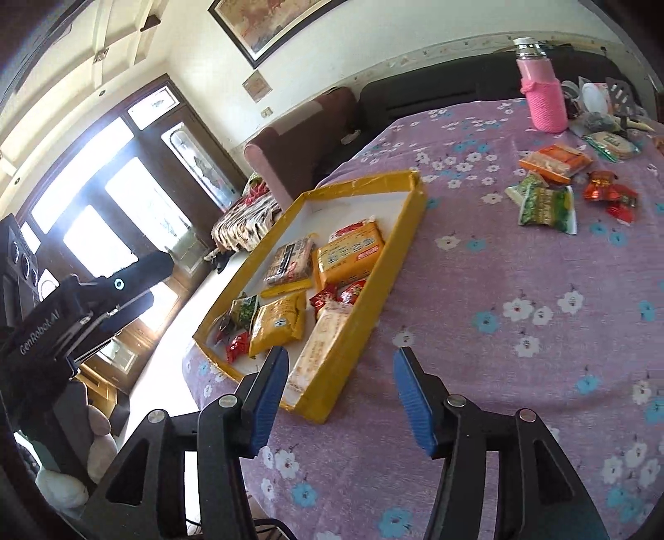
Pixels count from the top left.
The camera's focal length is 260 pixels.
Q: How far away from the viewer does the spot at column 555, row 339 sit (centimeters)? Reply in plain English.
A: 13.7 cm or so.
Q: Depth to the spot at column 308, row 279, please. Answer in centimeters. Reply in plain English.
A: Depth: 32.0 cm.
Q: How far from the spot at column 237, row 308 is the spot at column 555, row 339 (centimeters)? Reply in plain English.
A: Just about 33.9 cm.
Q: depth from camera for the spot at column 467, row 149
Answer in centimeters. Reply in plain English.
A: About 33.6 cm.
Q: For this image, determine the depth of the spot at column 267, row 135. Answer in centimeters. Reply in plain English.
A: Approximately 120.9 cm.
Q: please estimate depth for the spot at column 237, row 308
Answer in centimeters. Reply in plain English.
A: Its depth is about 31.0 cm.
